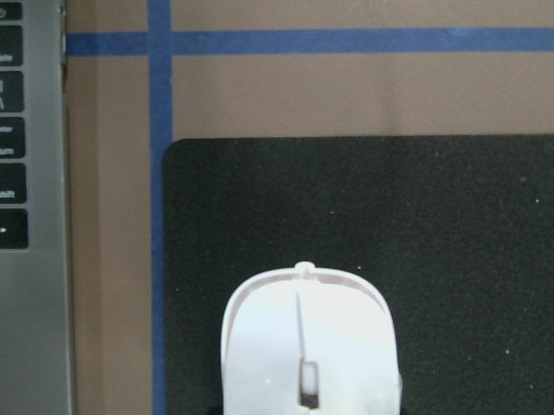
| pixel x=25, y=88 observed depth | 0.165 metres. |
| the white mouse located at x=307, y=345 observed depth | 0.143 metres. |
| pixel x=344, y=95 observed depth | 0.169 metres. |
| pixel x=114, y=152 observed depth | 0.172 metres. |
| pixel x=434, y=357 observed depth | 0.175 metres. |
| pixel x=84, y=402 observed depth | 0.180 metres. |
